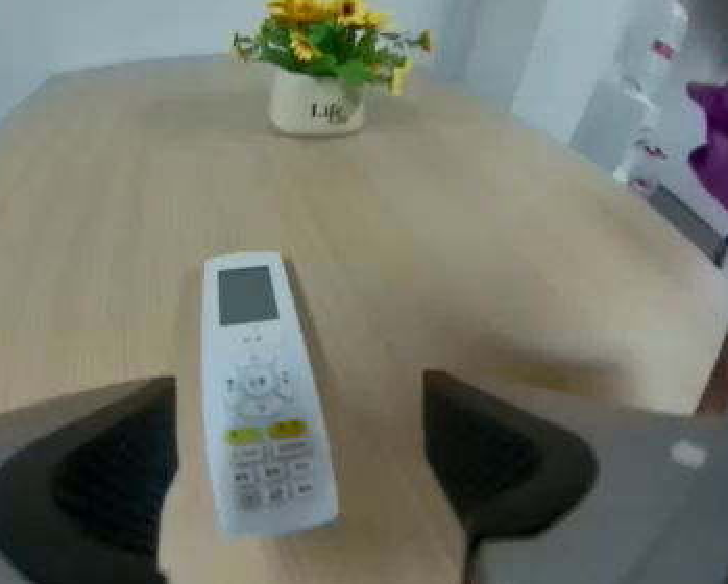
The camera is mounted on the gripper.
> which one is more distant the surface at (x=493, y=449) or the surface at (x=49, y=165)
surface at (x=49, y=165)
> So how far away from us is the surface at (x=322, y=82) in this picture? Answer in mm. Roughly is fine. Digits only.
292
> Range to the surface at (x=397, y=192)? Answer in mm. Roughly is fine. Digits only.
297
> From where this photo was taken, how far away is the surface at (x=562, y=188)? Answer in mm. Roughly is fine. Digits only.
387
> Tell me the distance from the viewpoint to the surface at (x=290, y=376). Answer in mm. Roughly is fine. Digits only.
150
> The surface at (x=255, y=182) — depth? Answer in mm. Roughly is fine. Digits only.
262
